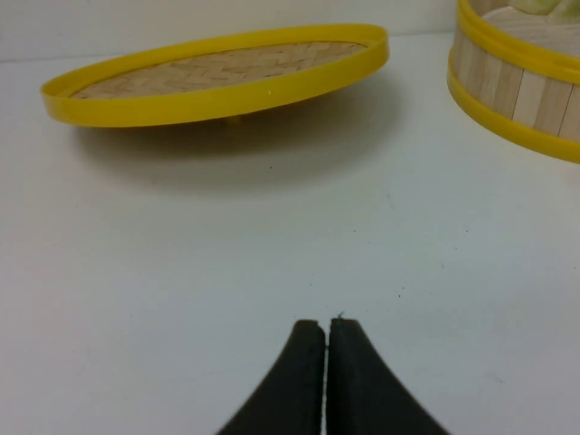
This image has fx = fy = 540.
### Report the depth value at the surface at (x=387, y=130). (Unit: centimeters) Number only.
42.3

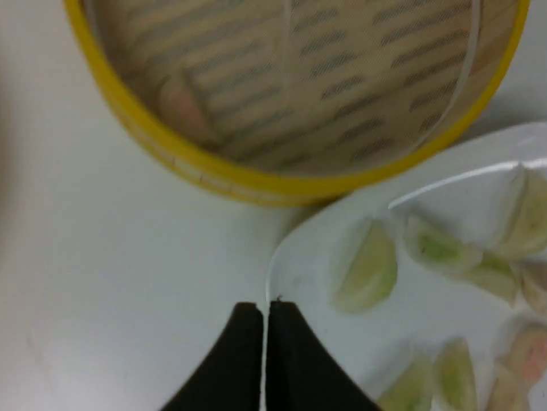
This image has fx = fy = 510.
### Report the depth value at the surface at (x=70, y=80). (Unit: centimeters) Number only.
31.9

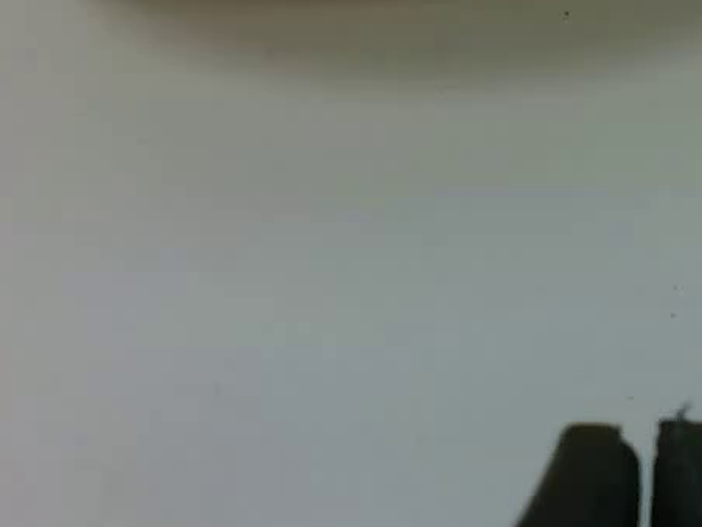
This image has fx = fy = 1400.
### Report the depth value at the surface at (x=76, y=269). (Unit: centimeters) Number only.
34.9

